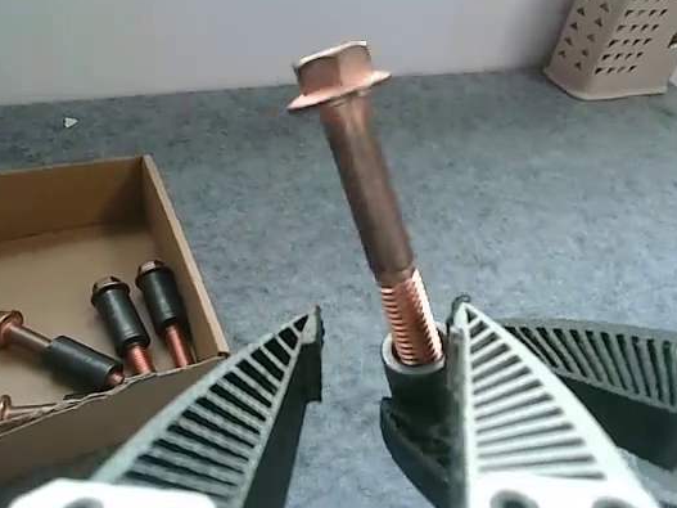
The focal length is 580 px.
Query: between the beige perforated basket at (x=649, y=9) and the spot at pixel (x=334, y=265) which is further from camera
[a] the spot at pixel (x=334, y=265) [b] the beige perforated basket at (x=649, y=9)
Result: b
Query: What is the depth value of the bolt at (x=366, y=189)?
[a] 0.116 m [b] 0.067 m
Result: a
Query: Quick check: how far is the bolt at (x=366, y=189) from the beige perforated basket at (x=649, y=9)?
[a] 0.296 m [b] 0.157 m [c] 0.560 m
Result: c
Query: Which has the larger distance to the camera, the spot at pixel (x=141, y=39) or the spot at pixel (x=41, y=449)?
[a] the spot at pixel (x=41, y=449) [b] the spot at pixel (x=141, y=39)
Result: b
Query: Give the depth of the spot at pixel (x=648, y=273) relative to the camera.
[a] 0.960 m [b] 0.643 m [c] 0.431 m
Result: c
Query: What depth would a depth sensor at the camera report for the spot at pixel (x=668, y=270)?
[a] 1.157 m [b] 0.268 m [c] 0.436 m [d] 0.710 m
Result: c
